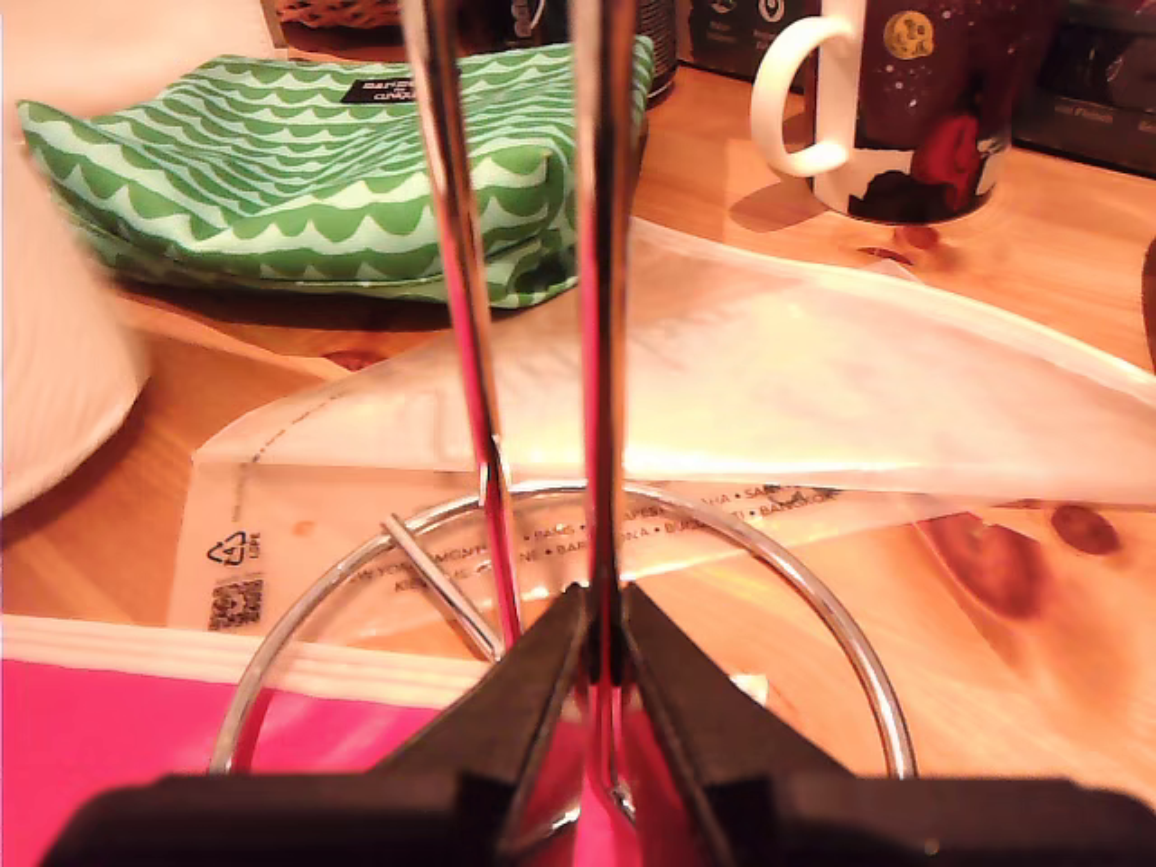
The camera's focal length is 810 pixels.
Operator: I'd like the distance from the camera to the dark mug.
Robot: 10.1 inches
